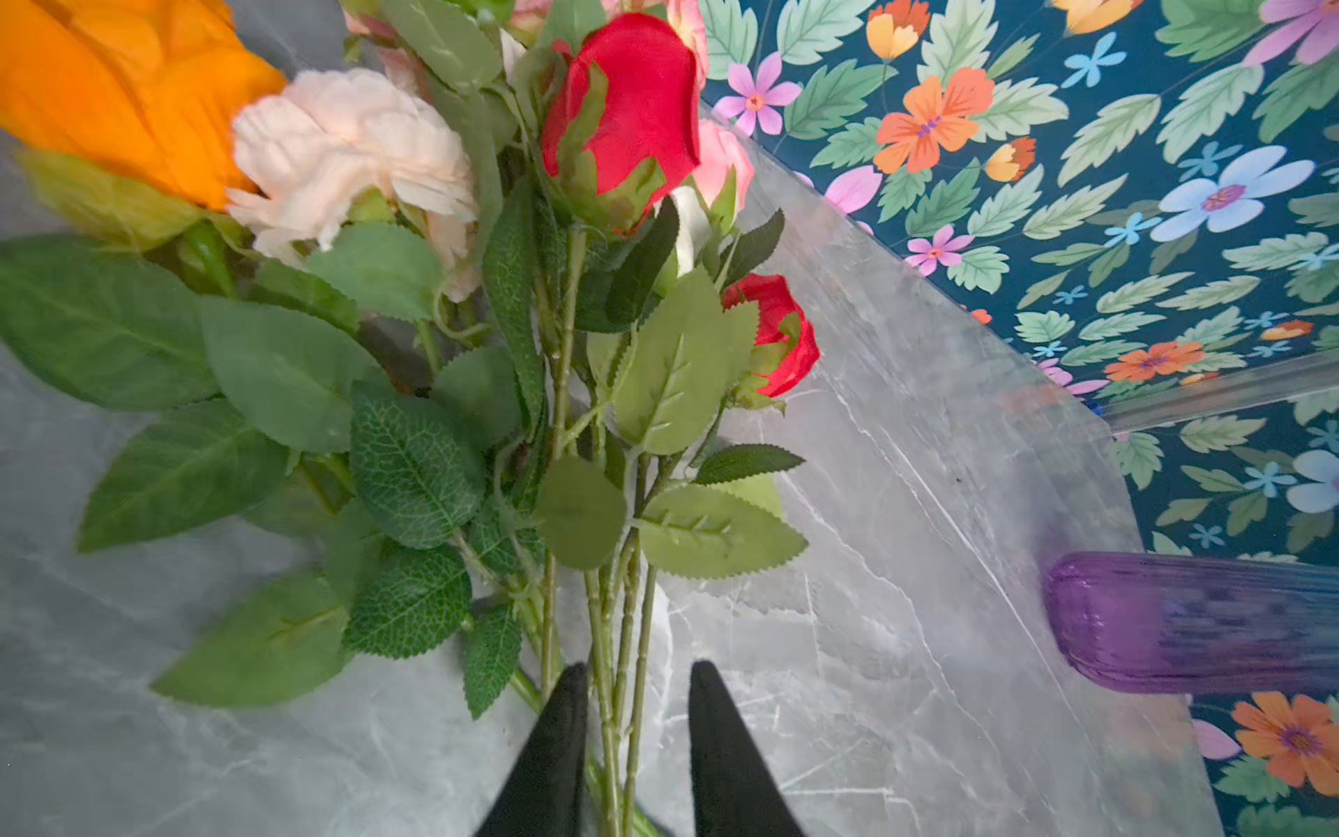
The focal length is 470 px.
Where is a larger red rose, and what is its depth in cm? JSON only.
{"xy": [639, 54], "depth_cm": 14.3}
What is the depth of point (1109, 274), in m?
0.477
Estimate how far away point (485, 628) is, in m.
0.161
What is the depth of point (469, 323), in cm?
16.3
